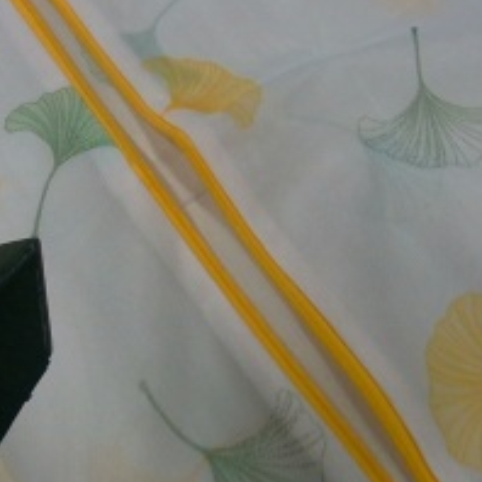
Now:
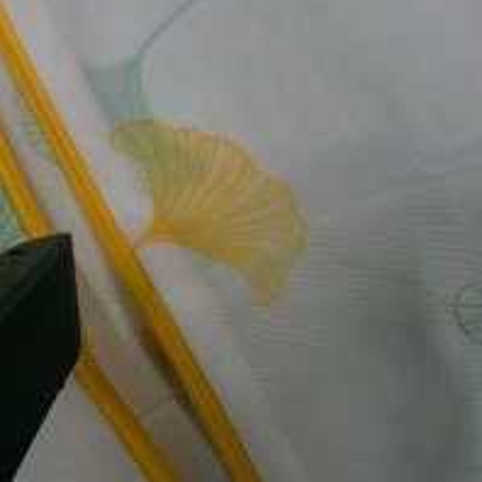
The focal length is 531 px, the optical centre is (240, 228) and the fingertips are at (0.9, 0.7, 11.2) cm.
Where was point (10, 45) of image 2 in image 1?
[77, 25]
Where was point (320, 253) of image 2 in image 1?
[272, 111]
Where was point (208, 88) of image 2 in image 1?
[195, 37]
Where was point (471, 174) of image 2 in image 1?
[354, 58]
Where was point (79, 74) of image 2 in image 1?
[118, 36]
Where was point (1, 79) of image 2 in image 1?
[73, 43]
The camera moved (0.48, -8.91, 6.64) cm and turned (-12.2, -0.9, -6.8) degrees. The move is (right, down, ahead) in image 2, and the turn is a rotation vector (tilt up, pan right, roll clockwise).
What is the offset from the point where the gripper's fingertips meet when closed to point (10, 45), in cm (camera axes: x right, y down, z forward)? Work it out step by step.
Same point in image 1: (77, 25)
Lens distortion: small
With the camera's turn undone = (77, 25) rotated by (12.2, 0.9, 6.8) degrees = (102, -137)
Disparity in y = -137 - 45 = -182 px
Pixels from centre = -137 - 228 = -365 px
Depth = (focal length * move down - pixels from centre * move ahead) / disparity = (531 * (-8.91) - (-365) * 6.64) / (-182) = (-4731.21 - (-2423.6)) / (-182) = -2307.61 / (-182) = 12.7 cm
Right of the camera = (x - centre x) * depth / focal length = (10 - 240) * 12.7 / 531 = -5.5 cm
Down from the camera = (y - centre y) * depth / focal length = (45 - 228) * 12.7 / 531 = -4.4 cm
From the fingertips = (right, down, depth) - fingertips = (-5.5, -4.4, 12.7) - (0.9, 0.7, 11.2) = (-6.4, -5.1, 1.5) cm
Between the fingers? no
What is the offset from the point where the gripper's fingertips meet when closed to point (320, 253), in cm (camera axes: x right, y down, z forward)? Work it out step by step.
Same point in image 1: (272, 111)
Lens distortion: small
With the camera's turn undone = (272, 111) rotated by (12.2, 0.9, 6.8) degrees = (305, -10)
Disparity in y = -10 - 253 = -263 px
Pixels from centre = -10 - 228 = -238 px
Depth = (focal length * move down - pixels from centre * move ahead) / disparity = (531 * (-8.91) - (-238) * 6.64) / (-263) = (-4731.21 - (-1580.32)) / (-263) = -3150.89 / (-263) = 12.0 cm
Right of the camera = (x - centre x) * depth / focal length = (320 - 240) * 12.0 / 531 = 1.8 cm
Down from the camera = (y - centre y) * depth / focal length = (253 - 228) * 12.0 / 531 = 0.6 cm
From the fingertips = (right, down, depth) - fingertips = (1.8, 0.6, 12.0) - (0.9, 0.7, 11.2) = (0.9, -0.1, 0.8) cm
Between the fingers? maybe
